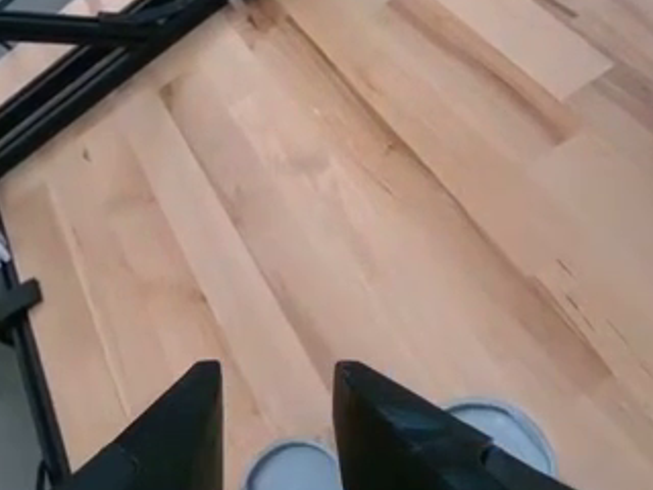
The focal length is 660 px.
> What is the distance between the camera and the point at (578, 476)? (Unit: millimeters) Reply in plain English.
The depth of the point at (578, 476) is 362 millimeters.
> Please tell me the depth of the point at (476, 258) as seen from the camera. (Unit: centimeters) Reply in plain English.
The distance from the camera to the point at (476, 258) is 43.7 centimeters.
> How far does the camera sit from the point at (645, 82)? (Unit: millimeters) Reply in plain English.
Along the camera's viewing axis, the point at (645, 82) is 458 millimeters out.
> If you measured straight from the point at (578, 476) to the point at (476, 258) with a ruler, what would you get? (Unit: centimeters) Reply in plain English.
The real-world distance between the point at (578, 476) and the point at (476, 258) is approximately 14.0 centimeters.
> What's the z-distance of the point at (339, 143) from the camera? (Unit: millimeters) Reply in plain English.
The point at (339, 143) has a depth from the camera of 517 millimeters.
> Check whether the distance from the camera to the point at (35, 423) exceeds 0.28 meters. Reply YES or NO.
YES
